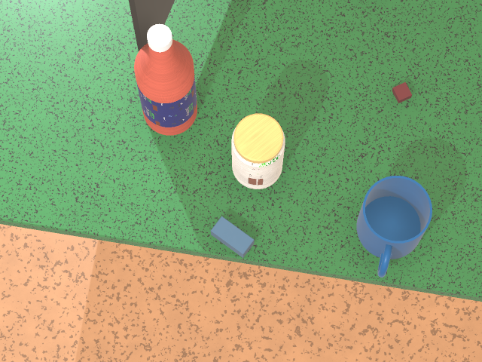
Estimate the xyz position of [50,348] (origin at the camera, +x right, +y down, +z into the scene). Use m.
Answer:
(-0.351, 0.306, 2.756)

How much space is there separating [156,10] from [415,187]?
40.9 centimetres

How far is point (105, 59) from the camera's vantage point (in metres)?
2.108

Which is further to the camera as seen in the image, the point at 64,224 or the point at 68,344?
the point at 68,344

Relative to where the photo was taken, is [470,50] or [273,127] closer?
[273,127]

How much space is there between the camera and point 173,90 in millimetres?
1896

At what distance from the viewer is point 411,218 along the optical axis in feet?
6.720

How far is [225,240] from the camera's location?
6.618 ft

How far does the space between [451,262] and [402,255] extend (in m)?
0.070

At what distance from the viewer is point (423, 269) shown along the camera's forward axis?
6.676 ft

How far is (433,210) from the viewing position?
6.742 feet

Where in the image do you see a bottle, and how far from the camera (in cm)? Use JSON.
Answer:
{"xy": [166, 82], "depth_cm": 188.2}

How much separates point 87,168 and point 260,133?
278 millimetres

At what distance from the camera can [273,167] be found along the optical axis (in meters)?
1.966

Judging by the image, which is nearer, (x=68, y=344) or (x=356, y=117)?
(x=356, y=117)

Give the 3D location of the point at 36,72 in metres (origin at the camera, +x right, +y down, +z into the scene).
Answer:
(-0.287, -0.153, 2.103)

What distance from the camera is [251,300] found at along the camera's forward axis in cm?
277.9

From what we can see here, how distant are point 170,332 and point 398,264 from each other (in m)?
0.821
